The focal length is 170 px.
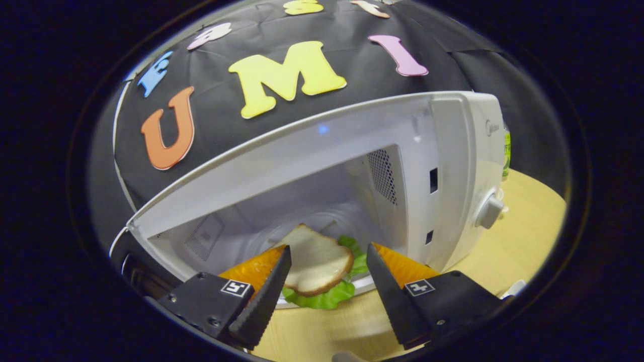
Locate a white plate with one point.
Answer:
(364, 286)

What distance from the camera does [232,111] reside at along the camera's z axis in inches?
16.32

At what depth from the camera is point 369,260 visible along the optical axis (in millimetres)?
135

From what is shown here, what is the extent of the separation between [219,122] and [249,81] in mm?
190

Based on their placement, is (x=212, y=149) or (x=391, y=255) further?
(x=212, y=149)

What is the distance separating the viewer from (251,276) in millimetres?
85

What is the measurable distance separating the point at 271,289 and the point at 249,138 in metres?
0.484

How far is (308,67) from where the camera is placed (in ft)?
1.336

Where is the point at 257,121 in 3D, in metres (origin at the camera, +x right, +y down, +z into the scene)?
(-0.209, -0.225, 0.440)

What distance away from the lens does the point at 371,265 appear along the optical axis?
0.126m

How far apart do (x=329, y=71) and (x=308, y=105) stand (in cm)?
17.1

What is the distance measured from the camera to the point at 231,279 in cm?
7.5

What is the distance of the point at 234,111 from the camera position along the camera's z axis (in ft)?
1.363

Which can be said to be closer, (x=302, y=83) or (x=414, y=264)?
(x=414, y=264)

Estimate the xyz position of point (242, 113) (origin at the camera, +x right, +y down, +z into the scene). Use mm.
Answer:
(-261, -261, 423)

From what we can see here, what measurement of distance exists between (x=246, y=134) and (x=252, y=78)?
0.239 meters

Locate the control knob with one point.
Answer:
[489,211]

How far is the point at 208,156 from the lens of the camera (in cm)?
43.4

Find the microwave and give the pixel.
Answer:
[352, 131]
